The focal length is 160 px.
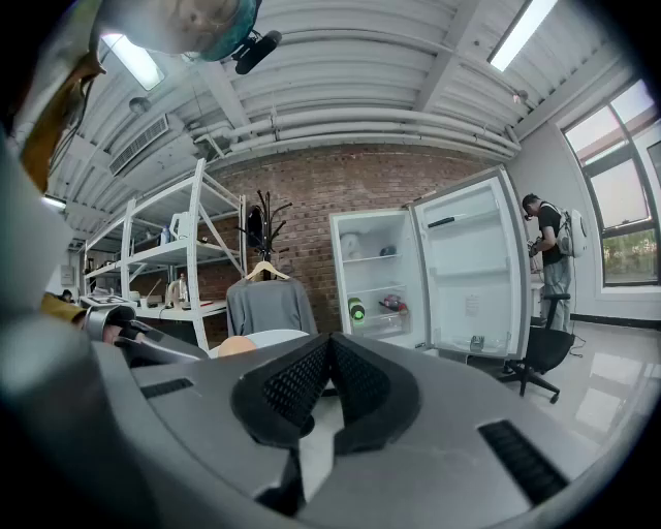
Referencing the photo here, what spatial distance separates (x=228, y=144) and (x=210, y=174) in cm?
48.9

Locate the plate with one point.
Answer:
(274,337)

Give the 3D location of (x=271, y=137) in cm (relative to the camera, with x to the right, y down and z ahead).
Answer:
(-55.4, -114.1, 116.8)

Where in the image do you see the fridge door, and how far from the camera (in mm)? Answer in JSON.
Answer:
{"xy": [470, 269], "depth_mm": 522}

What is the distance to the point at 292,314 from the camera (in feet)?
2.866

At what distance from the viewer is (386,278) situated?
1.213 meters

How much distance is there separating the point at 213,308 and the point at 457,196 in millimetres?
1492

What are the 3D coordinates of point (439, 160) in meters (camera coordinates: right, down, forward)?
(1.272, -1.185, 1.427)

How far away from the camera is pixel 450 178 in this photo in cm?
140.6

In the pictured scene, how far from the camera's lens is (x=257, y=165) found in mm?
1418

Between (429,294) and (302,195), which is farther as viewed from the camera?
(302,195)

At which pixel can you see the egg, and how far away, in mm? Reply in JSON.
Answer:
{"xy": [237, 346], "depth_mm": 117}

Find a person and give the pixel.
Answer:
(549, 252)

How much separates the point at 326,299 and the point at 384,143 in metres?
1.747

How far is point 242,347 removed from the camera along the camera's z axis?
0.389 ft

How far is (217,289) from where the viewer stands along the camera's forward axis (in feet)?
4.406

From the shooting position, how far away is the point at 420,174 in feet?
4.604

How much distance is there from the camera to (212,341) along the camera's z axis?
4.231 ft

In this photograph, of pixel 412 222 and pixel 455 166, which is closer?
pixel 412 222

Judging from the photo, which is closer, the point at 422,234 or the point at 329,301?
the point at 422,234

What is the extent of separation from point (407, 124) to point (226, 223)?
208.1cm
